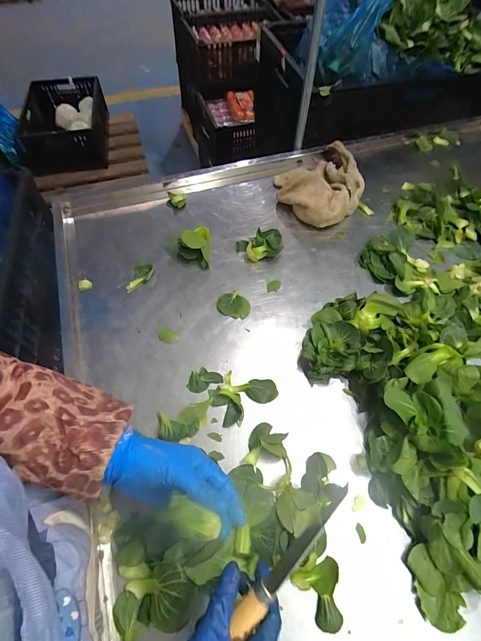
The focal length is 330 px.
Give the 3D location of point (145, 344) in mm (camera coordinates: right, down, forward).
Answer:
(-153, 38, 534)

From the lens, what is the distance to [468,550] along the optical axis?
0.356 m

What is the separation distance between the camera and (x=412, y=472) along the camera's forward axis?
1.299ft

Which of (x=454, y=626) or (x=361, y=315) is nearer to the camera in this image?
(x=454, y=626)

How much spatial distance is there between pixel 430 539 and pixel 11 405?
464mm

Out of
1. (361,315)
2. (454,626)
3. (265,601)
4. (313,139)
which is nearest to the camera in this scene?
(265,601)

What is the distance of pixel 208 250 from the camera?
610 mm

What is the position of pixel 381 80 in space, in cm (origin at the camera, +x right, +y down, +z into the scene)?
(30.8, -52.5, 72.4)

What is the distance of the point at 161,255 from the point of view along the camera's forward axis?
2.055 ft

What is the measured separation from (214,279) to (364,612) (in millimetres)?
499

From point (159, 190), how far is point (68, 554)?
643 mm

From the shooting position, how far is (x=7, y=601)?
18.9cm

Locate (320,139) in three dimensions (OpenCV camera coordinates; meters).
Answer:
(0.196, -0.444, 0.811)

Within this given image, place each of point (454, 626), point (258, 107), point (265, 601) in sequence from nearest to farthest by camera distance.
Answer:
point (265, 601), point (454, 626), point (258, 107)

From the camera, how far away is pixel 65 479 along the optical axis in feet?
0.965

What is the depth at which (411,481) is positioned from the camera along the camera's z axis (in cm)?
39.1

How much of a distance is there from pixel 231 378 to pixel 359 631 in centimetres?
32.6

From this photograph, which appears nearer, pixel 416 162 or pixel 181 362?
pixel 181 362

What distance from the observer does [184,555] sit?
0.371m

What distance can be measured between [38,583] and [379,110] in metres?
0.994

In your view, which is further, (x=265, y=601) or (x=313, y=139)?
(x=313, y=139)

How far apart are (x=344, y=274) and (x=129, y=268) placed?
401mm

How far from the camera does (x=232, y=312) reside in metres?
0.566
